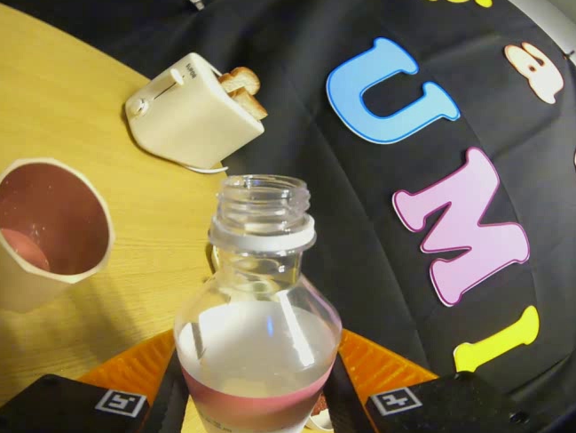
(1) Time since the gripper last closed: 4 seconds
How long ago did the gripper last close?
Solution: The gripper last closed 4 seconds ago.
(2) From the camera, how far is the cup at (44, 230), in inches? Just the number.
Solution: 6.1
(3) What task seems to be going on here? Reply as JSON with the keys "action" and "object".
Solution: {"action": "holding", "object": "open clear bottle"}
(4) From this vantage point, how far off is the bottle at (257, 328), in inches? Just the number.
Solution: 3.4
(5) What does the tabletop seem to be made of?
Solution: Light-coloured wood
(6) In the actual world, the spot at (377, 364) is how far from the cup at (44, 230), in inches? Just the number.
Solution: 8.8
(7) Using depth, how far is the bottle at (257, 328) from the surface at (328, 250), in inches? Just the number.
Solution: 24.5
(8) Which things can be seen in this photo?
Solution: There is a clear bottle held by a gripper, a cup with a reddish inside, a cream toaster with bread in it, a wooden table, and colourful letters on a black cloth.
